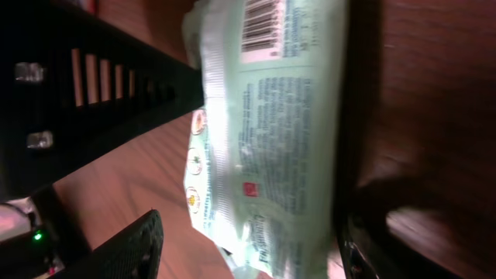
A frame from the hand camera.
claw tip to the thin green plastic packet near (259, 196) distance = 19 millimetres
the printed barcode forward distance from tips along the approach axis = 11 millimetres
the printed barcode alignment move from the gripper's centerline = 7 millimetres to the right / 74 millimetres up
